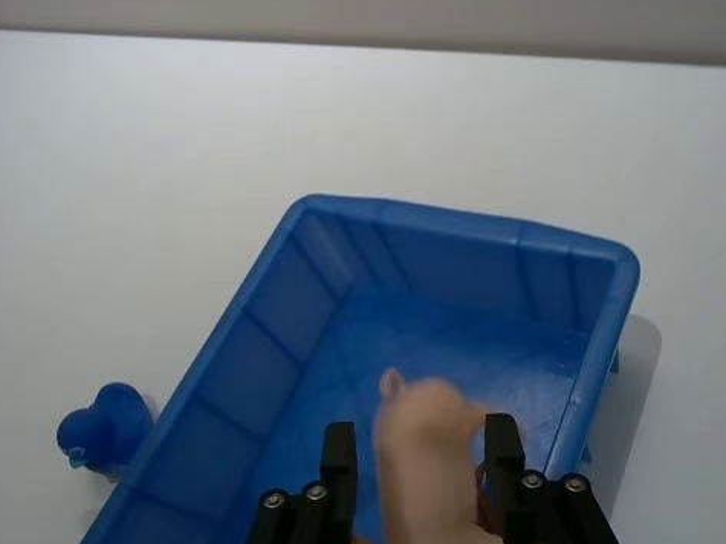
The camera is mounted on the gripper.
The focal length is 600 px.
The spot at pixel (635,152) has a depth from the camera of 0.359 metres.
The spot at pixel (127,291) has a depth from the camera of 0.450 metres.
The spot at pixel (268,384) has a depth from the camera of 0.323 metres.
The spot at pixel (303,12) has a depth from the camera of 0.542 metres.
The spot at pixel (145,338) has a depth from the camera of 0.416 metres.
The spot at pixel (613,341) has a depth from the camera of 0.224 metres.
